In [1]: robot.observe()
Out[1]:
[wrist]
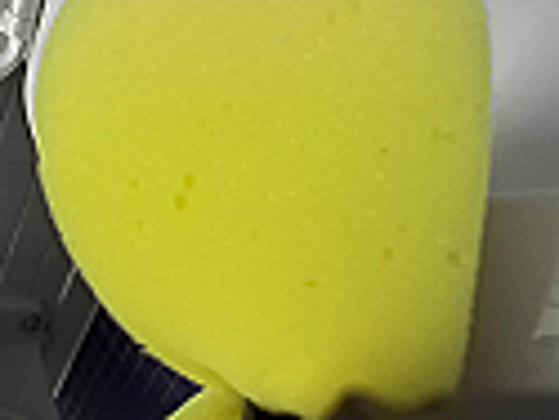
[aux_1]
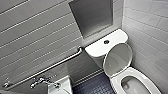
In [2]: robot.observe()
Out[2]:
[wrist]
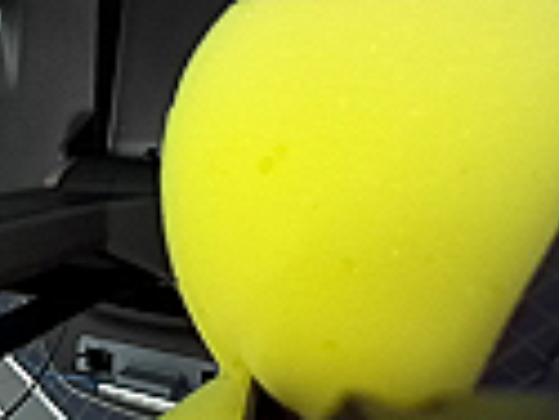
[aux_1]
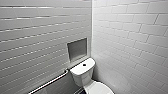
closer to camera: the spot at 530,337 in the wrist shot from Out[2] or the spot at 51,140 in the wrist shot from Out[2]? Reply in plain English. Should be the spot at 51,140 in the wrist shot from Out[2].
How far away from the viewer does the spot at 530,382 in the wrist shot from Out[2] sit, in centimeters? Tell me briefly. Roughly 61.3 cm from the viewpoint.
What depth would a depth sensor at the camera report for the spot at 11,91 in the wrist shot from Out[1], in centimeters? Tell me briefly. Somewhere near 59.2 cm.
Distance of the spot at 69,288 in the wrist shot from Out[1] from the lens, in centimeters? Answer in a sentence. The depth is 89.7 cm.
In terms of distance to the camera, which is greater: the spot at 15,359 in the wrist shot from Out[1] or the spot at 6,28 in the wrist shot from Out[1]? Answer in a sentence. The farther one is the spot at 15,359 in the wrist shot from Out[1].
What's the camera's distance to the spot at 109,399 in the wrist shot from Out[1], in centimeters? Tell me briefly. Close to 91.4 cm.
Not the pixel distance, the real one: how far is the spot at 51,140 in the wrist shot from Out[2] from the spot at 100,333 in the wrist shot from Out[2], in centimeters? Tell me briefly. Around 24.6 cm, point to point.
